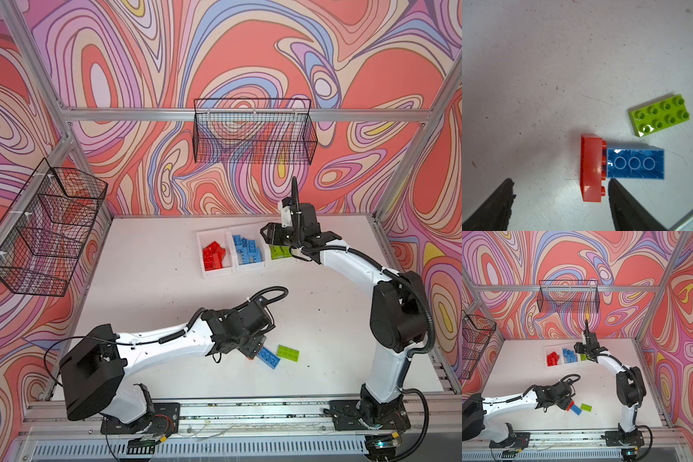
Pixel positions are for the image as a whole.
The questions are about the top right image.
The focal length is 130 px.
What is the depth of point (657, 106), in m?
0.157
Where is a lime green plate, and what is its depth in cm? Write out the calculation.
Location: (659, 115)
Edge pixels: (632, 125), (685, 106)
Span in pixels = √((685 − 632)² + (125 − 106)²) = 56 px
Actual span ≈ 6.6 cm
Distance from the camera = focal length × actual span / span in pixels = 130 × 6.6 / 56 = 15.3 cm
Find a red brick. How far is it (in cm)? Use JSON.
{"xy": [591, 168], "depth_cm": 13.8}
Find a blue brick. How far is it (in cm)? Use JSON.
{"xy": [635, 163], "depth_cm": 14.8}
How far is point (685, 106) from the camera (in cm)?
16.5
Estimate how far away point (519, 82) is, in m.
0.175
